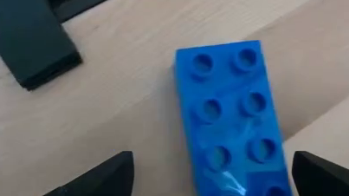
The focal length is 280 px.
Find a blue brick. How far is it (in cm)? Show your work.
Location: (235, 133)
Edge pixels: (187, 142), (278, 125)
Apparent size = √((278 - 187)² + (142 - 125)²) = 93 px
Physical size ≈ 3.1 cm
Distance = focal length × physical size / apparent size = 280 × 3.1 / 93 = 9.3 cm
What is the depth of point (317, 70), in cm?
12.2
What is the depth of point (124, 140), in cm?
10.5
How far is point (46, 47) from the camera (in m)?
0.10
